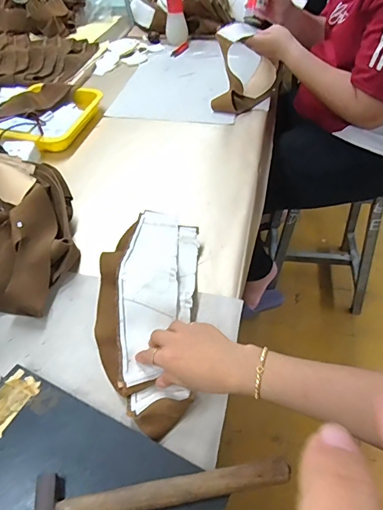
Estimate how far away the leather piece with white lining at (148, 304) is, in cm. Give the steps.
Edges: (148, 210), (142, 432)
Actual size ≈ 31.9 cm
Apparent size = sqrt((148 - 142)^2 + (432 - 210)^2) = 222 px
Focal length ≈ 400 px
Depth = focal length * actual size / apparent size = 400 * 31.9 / 222 = 57.5 cm
